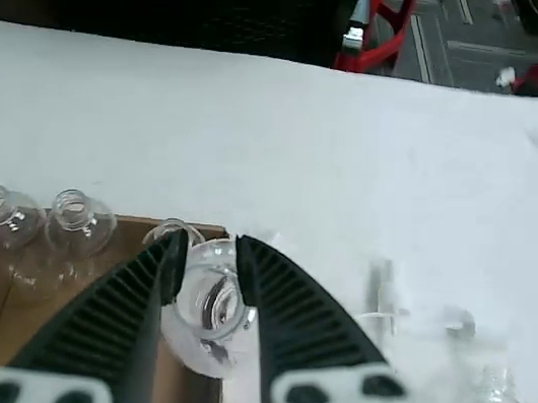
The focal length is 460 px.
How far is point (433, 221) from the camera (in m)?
0.395
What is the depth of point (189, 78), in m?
0.458
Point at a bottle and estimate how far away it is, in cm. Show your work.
Location: (81, 224)
Endpoints: (47, 220), (104, 246)
Size in the image = √((104 - 47)² + (246 - 220)²) = 63 px
True size ≈ 3.4 cm
Distance from the camera = focal length · true size / size in the image = 460 · 3.4 / 63 = 24.8 cm
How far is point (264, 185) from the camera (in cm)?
39.9
